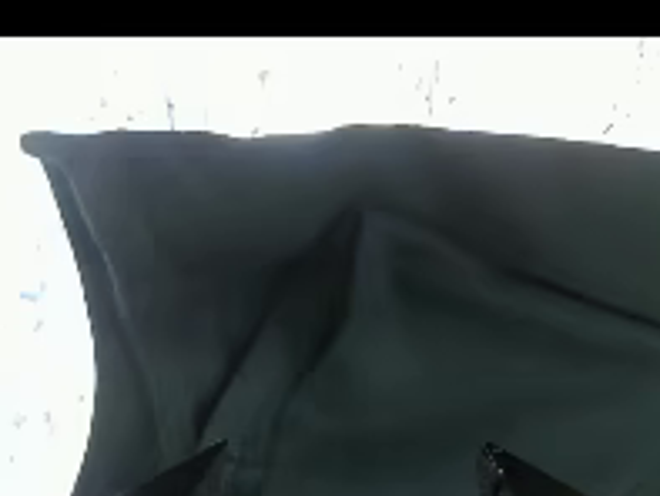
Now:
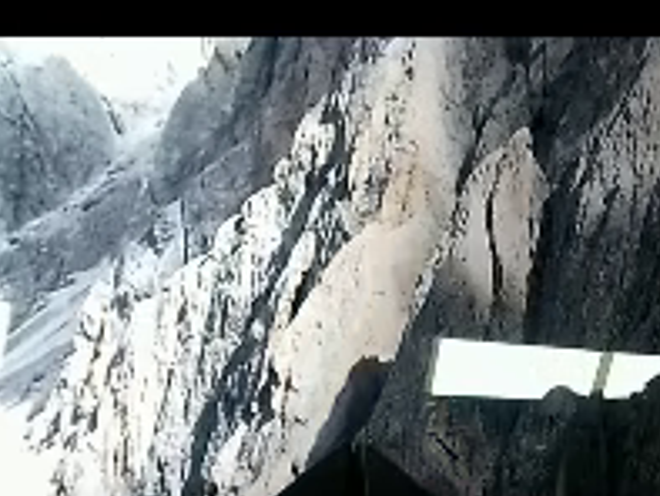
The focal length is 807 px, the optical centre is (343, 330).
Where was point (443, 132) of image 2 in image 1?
out of view
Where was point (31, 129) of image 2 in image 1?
out of view
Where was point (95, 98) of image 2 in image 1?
out of view
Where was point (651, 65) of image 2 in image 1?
out of view
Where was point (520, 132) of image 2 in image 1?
out of view
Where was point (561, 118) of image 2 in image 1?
out of view
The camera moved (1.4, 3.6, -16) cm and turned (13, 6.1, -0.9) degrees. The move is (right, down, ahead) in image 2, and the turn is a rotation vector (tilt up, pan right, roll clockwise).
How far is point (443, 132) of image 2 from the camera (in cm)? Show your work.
Match in image 1: out of view, so can't triangulate
Estimated depth ≈ 44.6 cm
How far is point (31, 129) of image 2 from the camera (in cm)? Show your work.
Match in image 1: out of view, so can't triangulate
Estimated depth ≈ 36.0 cm
